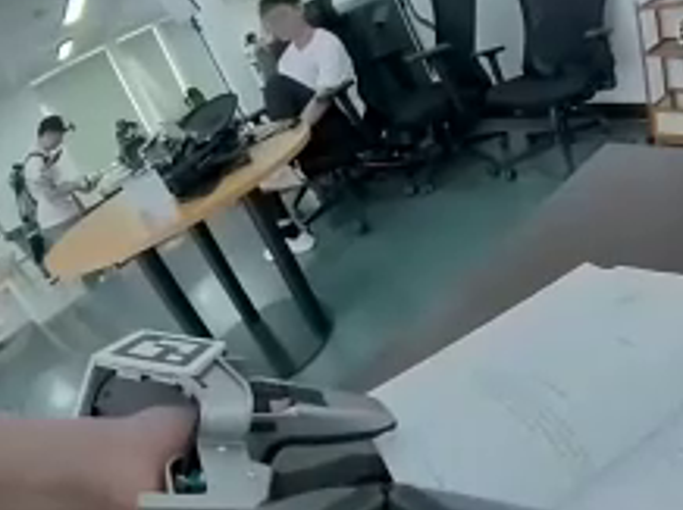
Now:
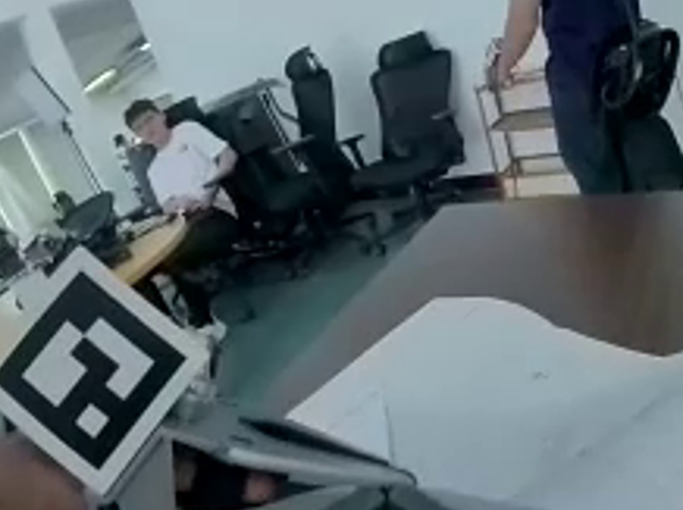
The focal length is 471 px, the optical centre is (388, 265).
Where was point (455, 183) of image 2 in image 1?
[602, 109]
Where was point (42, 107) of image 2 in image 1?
[173, 5]
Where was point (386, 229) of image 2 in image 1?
[519, 152]
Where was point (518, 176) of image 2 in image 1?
[671, 111]
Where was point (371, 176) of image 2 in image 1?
[508, 93]
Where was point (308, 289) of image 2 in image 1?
[430, 206]
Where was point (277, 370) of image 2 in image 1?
[388, 300]
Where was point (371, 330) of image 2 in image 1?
[510, 294]
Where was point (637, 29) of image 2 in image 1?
out of view
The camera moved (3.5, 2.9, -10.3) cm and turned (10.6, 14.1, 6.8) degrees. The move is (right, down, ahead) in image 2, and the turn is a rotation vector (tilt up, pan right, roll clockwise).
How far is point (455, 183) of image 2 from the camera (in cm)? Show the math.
Same point in image 1: (602, 109)
Lens distortion: too large to triangulate
Estimated depth ≈ 299.2 cm
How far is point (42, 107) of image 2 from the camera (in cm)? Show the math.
Same point in image 1: (173, 5)
Lens distortion: too large to triangulate
Estimated depth ≈ 286.0 cm
